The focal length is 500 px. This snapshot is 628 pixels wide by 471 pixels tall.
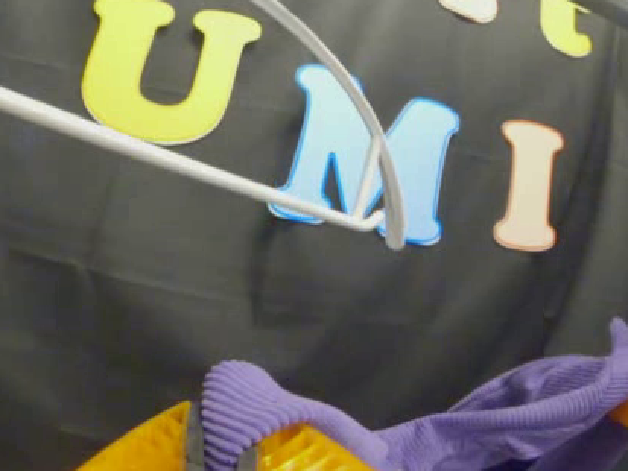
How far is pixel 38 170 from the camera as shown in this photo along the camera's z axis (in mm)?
702

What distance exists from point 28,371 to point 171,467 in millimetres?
833

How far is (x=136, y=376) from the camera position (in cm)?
76.3

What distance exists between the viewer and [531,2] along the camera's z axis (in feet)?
2.866

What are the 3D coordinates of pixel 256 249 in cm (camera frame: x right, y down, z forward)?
(-9.1, 2.7, 77.2)

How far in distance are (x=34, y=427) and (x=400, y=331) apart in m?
0.720

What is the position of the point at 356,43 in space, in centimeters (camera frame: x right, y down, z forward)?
(9.5, -40.7, 85.8)

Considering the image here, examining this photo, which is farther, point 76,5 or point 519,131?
point 519,131

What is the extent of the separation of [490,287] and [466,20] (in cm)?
59.1

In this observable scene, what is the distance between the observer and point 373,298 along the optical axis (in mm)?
822

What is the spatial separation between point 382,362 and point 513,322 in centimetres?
28.7

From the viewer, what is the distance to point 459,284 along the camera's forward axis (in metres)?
0.872

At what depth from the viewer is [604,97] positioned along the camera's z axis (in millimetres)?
863

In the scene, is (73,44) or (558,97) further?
(558,97)

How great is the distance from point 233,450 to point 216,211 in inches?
26.43

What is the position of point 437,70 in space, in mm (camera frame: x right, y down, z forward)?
(253, -347, 875)

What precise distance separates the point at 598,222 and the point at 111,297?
0.881 metres

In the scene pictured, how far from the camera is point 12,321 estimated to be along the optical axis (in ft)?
2.368

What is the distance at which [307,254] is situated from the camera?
0.789m

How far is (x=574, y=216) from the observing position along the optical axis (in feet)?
3.016
